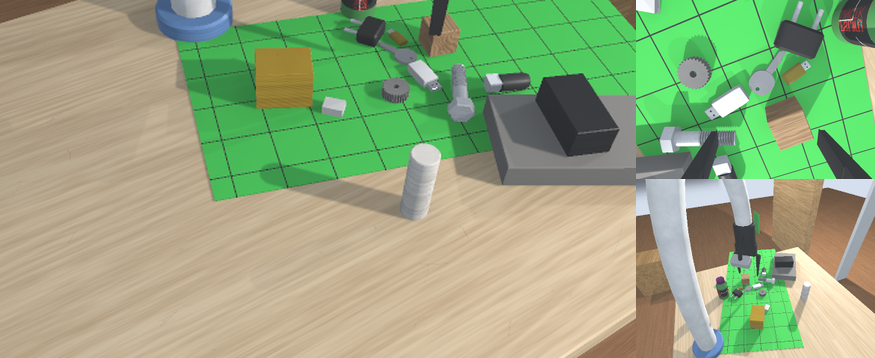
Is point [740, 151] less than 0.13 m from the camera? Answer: no
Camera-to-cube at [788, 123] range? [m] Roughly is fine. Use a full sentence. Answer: The camera is separated from the cube at [788, 123] by 0.16 m.
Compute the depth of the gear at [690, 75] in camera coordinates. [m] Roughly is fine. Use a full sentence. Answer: The image puts the gear at [690, 75] at a depth of 0.17 m.
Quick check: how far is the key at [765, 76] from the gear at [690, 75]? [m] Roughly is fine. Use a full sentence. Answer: Between the key at [765, 76] and the gear at [690, 75], the distance is 0.07 m.
